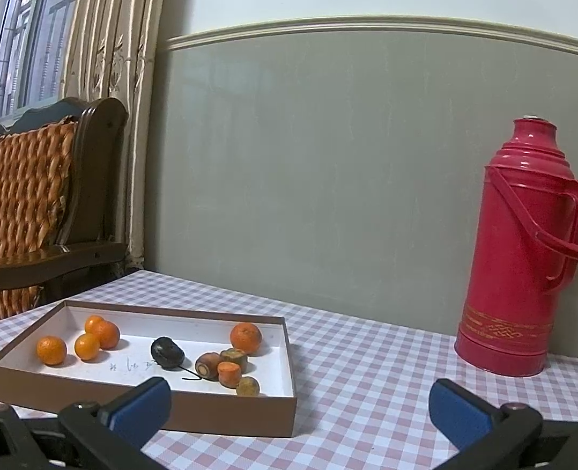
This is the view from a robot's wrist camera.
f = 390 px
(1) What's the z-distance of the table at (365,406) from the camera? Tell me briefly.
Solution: Estimated at 16 inches.
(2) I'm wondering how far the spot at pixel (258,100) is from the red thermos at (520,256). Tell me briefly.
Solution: ~22 inches
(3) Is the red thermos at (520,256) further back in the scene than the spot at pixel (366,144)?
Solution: No
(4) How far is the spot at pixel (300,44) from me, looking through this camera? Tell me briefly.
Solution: 29 inches.
